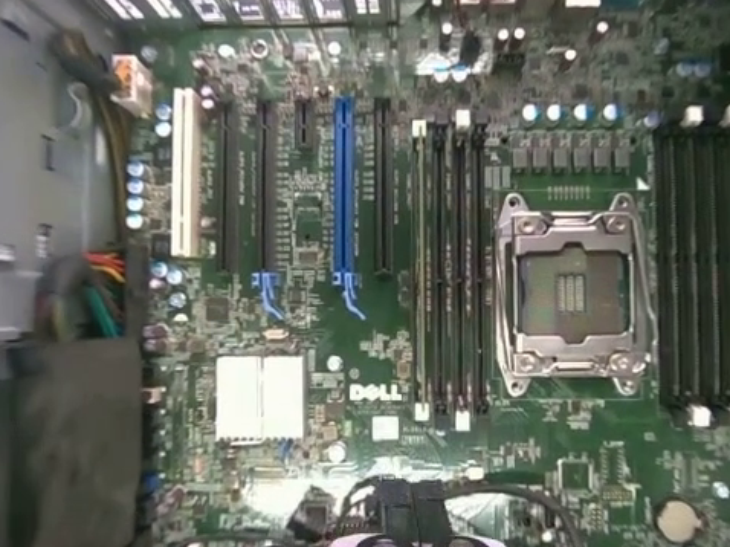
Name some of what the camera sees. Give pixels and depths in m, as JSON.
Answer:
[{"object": "motherboard", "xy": [353, 361], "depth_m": 0.310}]

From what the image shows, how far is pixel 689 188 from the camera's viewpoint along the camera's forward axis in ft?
0.991

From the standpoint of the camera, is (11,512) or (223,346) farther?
(223,346)

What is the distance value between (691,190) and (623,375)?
0.331 feet

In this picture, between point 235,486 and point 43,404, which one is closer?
point 43,404

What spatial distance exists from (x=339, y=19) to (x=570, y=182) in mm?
147

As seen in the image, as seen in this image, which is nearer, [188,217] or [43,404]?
[43,404]

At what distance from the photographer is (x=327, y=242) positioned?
315 millimetres

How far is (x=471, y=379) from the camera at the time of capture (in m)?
0.304

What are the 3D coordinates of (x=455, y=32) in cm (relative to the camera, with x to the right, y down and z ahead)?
(4.8, -12.7, 31.6)

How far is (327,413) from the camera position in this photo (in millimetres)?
310

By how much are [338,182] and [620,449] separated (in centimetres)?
19.8

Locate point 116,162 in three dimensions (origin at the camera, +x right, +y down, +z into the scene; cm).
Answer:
(-13.0, -5.8, 31.8)

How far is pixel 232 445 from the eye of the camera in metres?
0.311

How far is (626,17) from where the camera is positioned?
1.023 ft

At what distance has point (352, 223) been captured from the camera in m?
0.309

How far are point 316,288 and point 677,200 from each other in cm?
19.1

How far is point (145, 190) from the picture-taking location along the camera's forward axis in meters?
0.318
